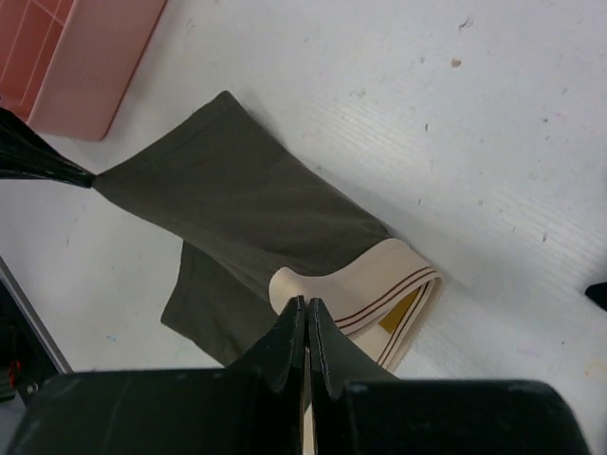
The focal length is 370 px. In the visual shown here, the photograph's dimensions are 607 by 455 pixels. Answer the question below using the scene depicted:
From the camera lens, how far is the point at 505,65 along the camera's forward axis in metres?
0.240

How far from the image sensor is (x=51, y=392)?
0.033 meters

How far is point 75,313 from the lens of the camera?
458 millimetres

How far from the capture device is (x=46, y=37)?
17.42 inches

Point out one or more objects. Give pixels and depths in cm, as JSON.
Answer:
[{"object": "striped beige waistband", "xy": [384, 285], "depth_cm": 22.3}]

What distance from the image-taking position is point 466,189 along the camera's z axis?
0.251 m

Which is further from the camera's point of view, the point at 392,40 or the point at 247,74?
the point at 247,74

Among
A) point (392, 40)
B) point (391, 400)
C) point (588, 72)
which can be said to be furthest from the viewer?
point (392, 40)

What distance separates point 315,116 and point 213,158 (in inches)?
3.64

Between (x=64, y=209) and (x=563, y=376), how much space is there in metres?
0.541

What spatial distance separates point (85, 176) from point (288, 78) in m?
0.176

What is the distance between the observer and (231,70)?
13.58 inches

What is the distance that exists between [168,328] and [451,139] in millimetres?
318

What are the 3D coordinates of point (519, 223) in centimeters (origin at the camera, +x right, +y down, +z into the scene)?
(13.3, -0.7, 23.6)

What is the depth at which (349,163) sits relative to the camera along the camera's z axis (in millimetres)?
290

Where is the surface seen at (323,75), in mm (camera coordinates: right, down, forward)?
(10, -128, 301)

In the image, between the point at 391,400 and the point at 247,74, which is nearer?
the point at 391,400

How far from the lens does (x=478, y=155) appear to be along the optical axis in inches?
9.74
